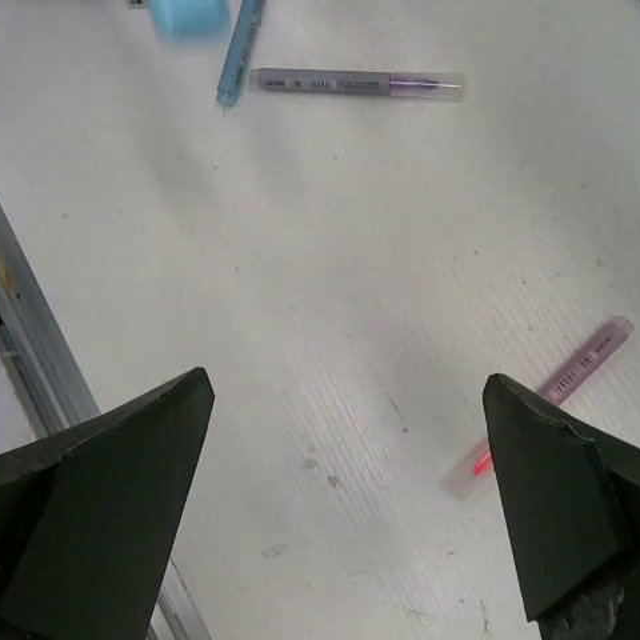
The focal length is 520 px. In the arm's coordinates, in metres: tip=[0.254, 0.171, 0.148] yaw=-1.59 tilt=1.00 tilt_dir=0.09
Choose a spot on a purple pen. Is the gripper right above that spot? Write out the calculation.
Purple pen: at (358, 83)
Going straight down, the gripper lands at: (395, 384)
Error right in the image ≈ -0.020 m
Error up in the image ≈ 0.162 m
Image right, in the arm's axes = (cos(yaw), sin(yaw)) = (cos(-1.59), sin(-1.59)) = (-0.019, -1.000)
Image up, in the arm's axes = (-sin(yaw), cos(yaw)) = (1.000, -0.019)
Move = error right * image right + error up * image up = -0.020 * (-0.019, -1.000) + 0.162 * (1.000, -0.019) = (0.162, 0.017) m
Target = tip + move = (0.254, 0.171) + (0.162, 0.017) = (0.416, 0.188) m
Length of the move = sqrt(0.162^2 + 0.017^2) = 0.163 m
Lined up (within 0.02 m)? 0.163 >= 0.02, so no
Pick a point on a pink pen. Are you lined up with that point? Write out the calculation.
Pink pen: at (568, 384)
Going straight down, the gripper lands at: (395, 384)
Error right in the image ≈ 0.085 m
Error up in the image ≈ 0.001 m
Image right, in the arm's axes = (cos(yaw), sin(yaw)) = (cos(-1.59), sin(-1.59)) = (-0.019, -1.000)
Image up, in the arm's axes = (-sin(yaw), cos(yaw)) = (1.000, -0.019)
Move = error right * image right + error up * image up = 0.085 * (-0.019, -1.000) + 0.001 * (1.000, -0.019) = (-0.001, -0.085) m
Target = tip + move = (0.254, 0.171) + (-0.001, -0.085) = (0.253, 0.086) m
Length of the move = sqrt((-0.001)^2 + (-0.085)^2) = 0.085 m
Lined up (within 0.02 m)? 0.085 >= 0.02, so no
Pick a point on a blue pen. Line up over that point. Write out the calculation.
Blue pen: at (238, 60)
Going straight down, the gripper lands at: (395, 384)
Error right in the image ≈ -0.091 m
Error up in the image ≈ 0.182 m
Image right, in the arm's axes = (cos(yaw), sin(yaw)) = (cos(-1.59), sin(-1.59)) = (-0.019, -1.000)
Image up, in the arm's axes = (-sin(yaw), cos(yaw)) = (1.000, -0.019)
Move = error right * image right + error up * image up = -0.091 * (-0.019, -1.000) + 0.182 * (1.000, -0.019) = (0.184, 0.088) m
Target = tip + move = (0.254, 0.171) + (0.184, 0.088) = (0.438, 0.259) m
Length of the move = sqrt(0.184^2 + 0.088^2) = 0.204 m
Lined up before the move (within 0.02 m)? 0.204 >= 0.02, so no
